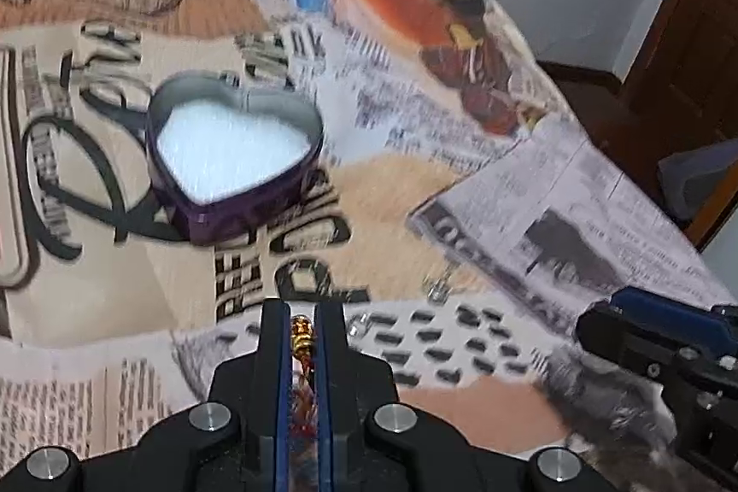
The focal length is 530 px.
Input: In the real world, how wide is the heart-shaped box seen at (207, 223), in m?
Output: 0.088
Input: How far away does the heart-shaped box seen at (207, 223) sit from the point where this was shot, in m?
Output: 0.262
